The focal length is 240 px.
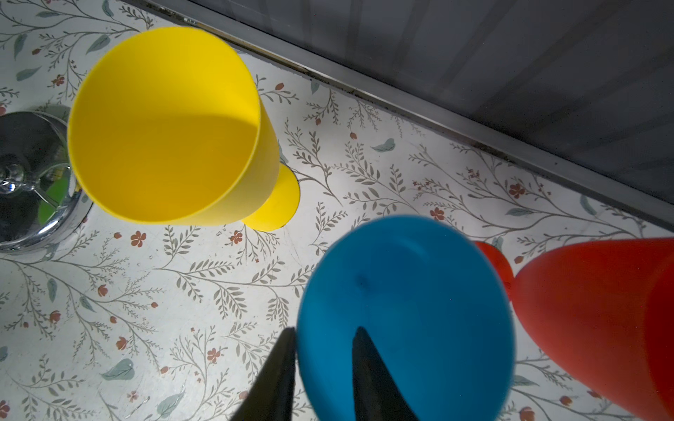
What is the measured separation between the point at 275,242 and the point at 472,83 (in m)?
0.264

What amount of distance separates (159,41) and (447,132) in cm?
28.5

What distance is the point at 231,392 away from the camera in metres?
0.239

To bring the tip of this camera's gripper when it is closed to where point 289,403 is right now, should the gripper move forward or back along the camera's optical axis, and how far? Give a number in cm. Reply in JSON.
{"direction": "back", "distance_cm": 3.6}

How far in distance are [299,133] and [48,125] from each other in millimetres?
273

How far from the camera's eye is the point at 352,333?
9.4 cm

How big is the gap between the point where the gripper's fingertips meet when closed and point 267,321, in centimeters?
17.6

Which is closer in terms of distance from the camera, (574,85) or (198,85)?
(198,85)

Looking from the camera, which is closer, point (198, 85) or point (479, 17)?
point (198, 85)

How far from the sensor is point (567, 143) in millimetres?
267

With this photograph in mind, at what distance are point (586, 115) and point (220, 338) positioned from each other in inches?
16.44

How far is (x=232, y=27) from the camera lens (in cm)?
30.1

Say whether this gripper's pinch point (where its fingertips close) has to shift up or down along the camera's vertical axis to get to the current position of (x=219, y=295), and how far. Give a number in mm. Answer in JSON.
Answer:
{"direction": "down", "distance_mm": 39}

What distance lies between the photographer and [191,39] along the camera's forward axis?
0.109 metres

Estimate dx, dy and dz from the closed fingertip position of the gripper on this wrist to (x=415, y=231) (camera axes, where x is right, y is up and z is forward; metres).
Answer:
(0.037, 0.041, 0.001)

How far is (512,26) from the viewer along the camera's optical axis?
0.614 ft

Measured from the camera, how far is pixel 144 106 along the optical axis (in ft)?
0.409

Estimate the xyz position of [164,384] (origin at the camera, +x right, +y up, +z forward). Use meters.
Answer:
(-0.162, -0.171, 0.240)

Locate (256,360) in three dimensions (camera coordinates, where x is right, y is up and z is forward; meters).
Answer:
(-0.070, -0.150, 0.242)

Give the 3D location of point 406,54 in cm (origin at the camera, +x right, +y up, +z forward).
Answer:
(8.8, 15.2, 25.3)

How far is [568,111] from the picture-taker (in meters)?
0.232

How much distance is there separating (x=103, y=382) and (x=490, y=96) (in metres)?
0.493

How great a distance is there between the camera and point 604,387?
0.105 metres

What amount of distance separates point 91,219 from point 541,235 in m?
0.495

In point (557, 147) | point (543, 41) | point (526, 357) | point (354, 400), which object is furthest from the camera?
point (557, 147)

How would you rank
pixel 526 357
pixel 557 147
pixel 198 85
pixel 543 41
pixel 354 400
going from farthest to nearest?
1. pixel 557 147
2. pixel 526 357
3. pixel 543 41
4. pixel 198 85
5. pixel 354 400

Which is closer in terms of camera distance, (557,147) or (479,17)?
(479,17)
